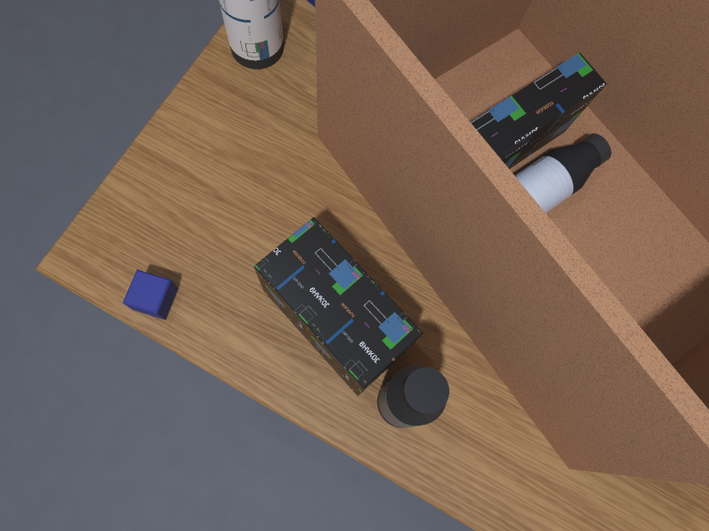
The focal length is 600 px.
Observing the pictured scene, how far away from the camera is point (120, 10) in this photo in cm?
167.0

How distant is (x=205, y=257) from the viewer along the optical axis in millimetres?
546

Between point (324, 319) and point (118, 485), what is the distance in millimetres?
1100

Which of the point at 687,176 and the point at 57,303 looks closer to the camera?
the point at 687,176

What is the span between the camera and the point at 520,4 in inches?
22.96

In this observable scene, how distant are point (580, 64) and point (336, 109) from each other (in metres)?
0.215

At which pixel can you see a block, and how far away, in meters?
(151, 295), 0.502 meters

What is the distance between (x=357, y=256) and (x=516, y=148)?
16.9 centimetres

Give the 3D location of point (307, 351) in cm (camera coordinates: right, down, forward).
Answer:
(-4.2, 7.6, 52.6)

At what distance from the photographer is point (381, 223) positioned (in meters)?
0.564

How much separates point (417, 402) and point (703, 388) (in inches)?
8.22

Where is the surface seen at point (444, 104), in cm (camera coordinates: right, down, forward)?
(5.3, -9.5, 35.2)

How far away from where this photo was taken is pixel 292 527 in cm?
131.7

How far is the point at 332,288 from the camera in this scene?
46.0 cm

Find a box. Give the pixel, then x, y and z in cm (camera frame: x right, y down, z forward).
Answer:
(336, 305), at (-1.4, 3.1, 45.7)

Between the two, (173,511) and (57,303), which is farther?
(57,303)

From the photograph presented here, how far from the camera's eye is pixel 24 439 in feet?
4.399

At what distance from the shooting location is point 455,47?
57.4 centimetres

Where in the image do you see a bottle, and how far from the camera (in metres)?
(413,396), 0.392 metres
